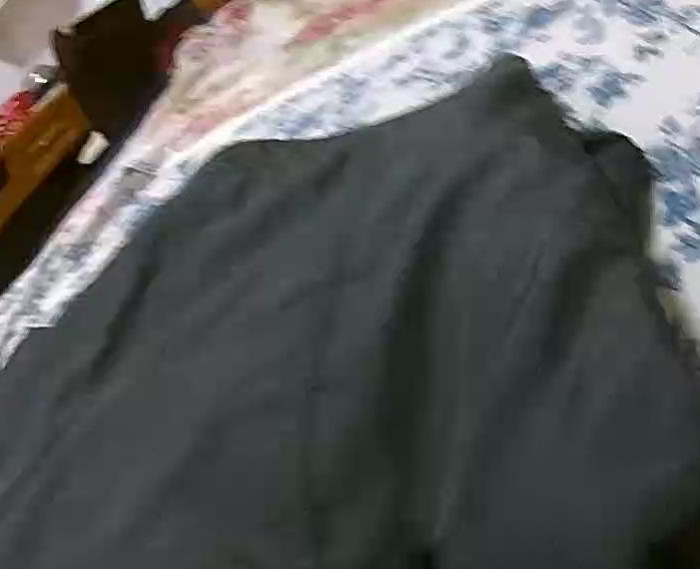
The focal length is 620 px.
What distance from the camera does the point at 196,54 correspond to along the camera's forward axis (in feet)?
5.105

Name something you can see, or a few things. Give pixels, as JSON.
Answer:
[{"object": "black garment", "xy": [318, 386]}]

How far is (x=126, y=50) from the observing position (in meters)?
1.491

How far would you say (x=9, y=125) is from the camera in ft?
5.749

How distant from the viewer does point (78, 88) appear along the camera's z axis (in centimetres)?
130.4

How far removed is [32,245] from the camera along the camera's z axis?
161.6 centimetres

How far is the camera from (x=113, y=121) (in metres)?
1.411
